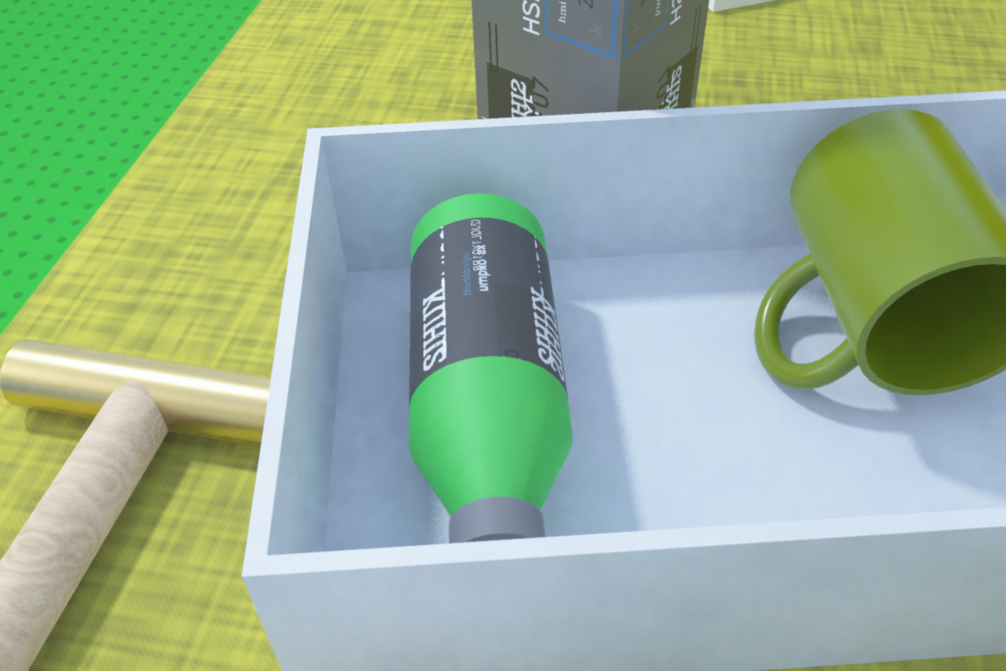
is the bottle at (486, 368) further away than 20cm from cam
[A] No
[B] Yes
[B] Yes
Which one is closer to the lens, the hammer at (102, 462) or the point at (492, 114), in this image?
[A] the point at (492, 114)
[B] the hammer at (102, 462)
[B] the hammer at (102, 462)
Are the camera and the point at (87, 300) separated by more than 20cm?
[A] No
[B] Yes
[B] Yes
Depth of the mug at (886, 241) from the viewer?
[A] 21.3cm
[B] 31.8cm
[B] 31.8cm
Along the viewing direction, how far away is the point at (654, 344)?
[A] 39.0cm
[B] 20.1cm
[A] 39.0cm
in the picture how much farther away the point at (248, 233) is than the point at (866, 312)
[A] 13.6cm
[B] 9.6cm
[A] 13.6cm
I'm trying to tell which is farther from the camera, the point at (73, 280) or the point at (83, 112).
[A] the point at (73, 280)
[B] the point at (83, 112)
[B] the point at (83, 112)
